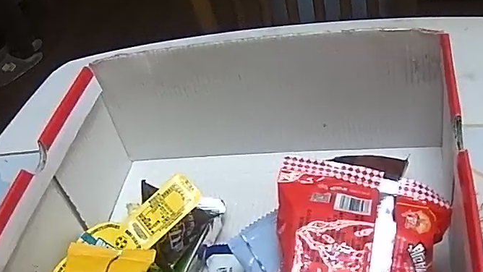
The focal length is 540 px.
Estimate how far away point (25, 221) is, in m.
0.324
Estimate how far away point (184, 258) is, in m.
0.363
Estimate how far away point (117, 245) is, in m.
0.327
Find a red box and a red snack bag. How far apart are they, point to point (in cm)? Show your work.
Red box: at (215, 110), depth ≈ 42.8 cm
Red snack bag: at (359, 234), depth ≈ 28.0 cm
Difference across the image ≈ 13.4 cm
Depth difference = 42.8 - 28.0 = 14.8 cm
Total distance = √(difference across the image² + depth difference²) = √(13.4² + 14.8²) = 20.0 cm
